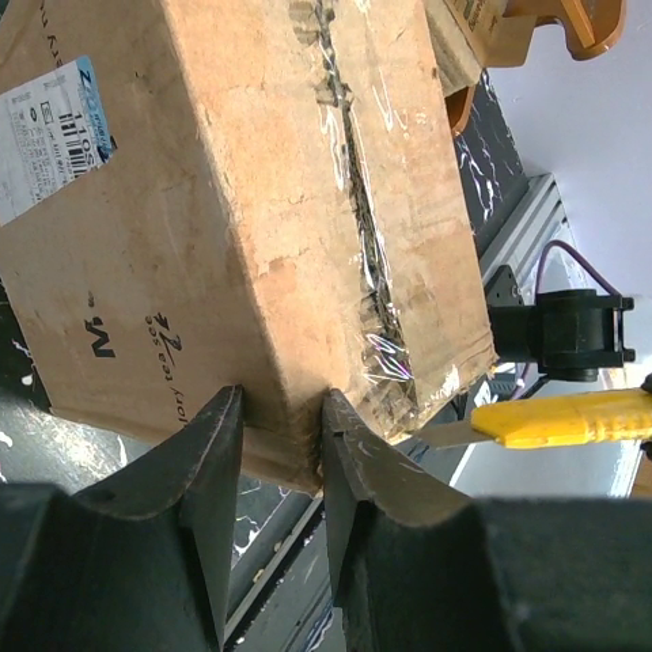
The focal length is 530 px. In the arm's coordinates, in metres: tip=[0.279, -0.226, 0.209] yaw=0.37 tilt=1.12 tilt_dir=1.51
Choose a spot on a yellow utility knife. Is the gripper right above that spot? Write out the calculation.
Yellow utility knife: at (620, 414)
Going straight down, the gripper lands at: (279, 399)
Error right in the image ≈ 0.066 m
Error up in the image ≈ -0.004 m
Image right, in the arm's axes = (cos(yaw), sin(yaw)) = (cos(0.37), sin(0.37)) = (0.932, 0.362)
Image up, in the arm's axes = (-sin(yaw), cos(yaw)) = (-0.362, 0.932)
Move = error right × image right + error up × image up = 0.066 × (0.932, 0.362) + (-0.004) × (-0.362, 0.932) = (0.063, 0.020) m
New position = tip + move = (0.279, -0.226) + (0.063, 0.020) = (0.342, -0.206) m
Length of the move = √(0.063² + 0.020²) = 0.066 m
Lined up (within 0.02 m)? 0.066 ≥ 0.02, so no
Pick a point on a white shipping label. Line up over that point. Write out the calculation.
White shipping label: at (41, 135)
Going straight down, the gripper lands at: (279, 399)
Error right in the image ≈ -0.050 m
Error up in the image ≈ 0.084 m
Image right, in the arm's axes = (cos(yaw), sin(yaw)) = (cos(0.37), sin(0.37)) = (0.932, 0.362)
Image up, in the arm's axes = (-sin(yaw), cos(yaw)) = (-0.362, 0.932)
Move = error right × image right + error up × image up = -0.050 × (0.932, 0.362) + 0.084 × (-0.362, 0.932) = (-0.077, 0.060) m
New position = tip + move = (0.279, -0.226) + (-0.077, 0.060) = (0.202, -0.166) m
Length of the move = √((-0.077)² + 0.060²) = 0.098 m
Lined up before moving (within 0.02 m)? 0.098 ≥ 0.02, so no
